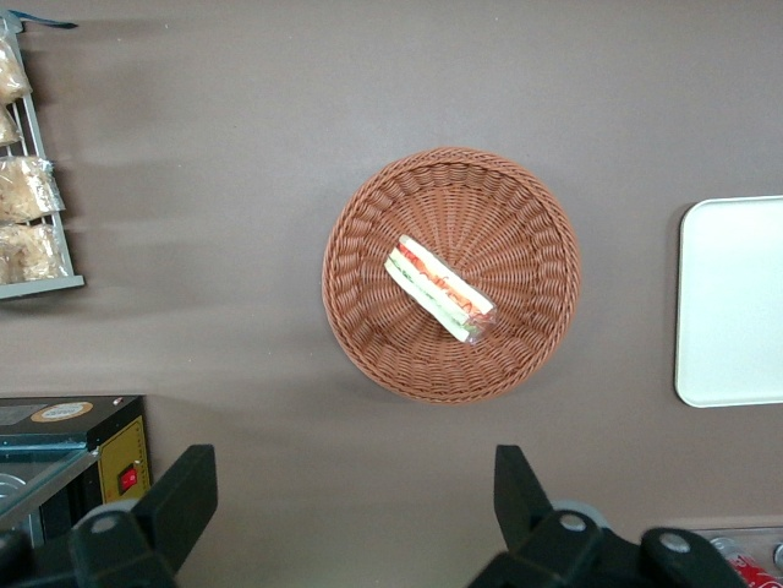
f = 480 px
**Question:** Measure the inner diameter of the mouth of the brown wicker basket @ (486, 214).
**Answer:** around 277 mm

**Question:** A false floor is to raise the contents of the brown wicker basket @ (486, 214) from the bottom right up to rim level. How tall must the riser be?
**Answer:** around 46 mm

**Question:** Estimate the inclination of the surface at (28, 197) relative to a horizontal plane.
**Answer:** around 11°

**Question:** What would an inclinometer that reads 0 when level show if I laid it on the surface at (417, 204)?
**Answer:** around 5°

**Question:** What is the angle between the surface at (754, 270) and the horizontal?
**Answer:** around 0°

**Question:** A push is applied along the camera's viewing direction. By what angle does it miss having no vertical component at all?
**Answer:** around 82°

